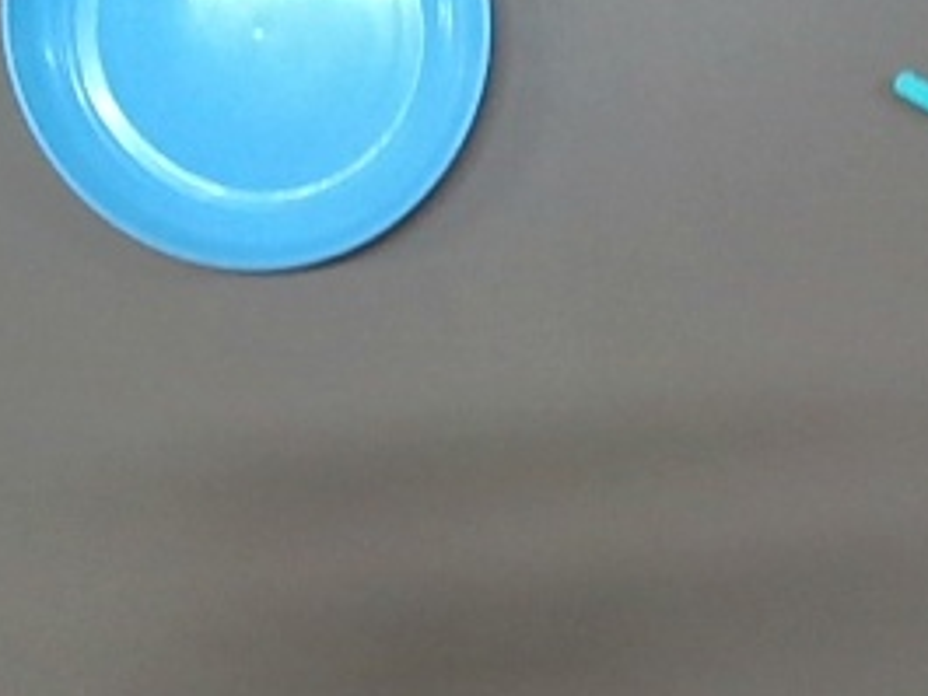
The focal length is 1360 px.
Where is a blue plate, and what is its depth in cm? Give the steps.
Position in the image: (246, 8)
Endpoints: (5, 17), (488, 17)
Apparent span = 488 - 5 = 483 px
True span ~ 19.6 cm
Depth = focal length * true span / apparent span = 1360 * 19.6 / 483 = 55.2 cm
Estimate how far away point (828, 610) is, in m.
0.622
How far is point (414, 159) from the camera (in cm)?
56.8
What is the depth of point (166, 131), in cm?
57.3
